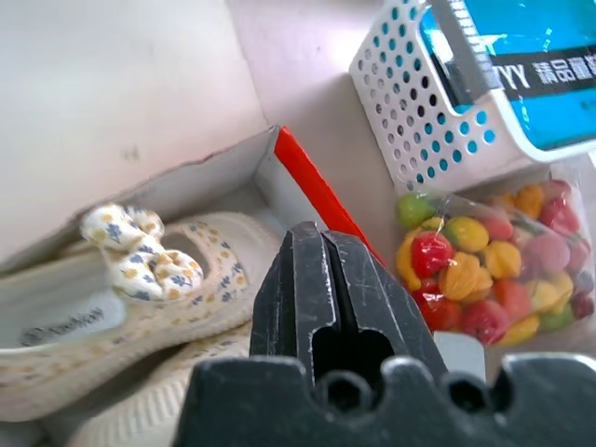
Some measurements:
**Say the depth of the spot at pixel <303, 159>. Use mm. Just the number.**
207

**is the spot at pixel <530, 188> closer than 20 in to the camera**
Yes

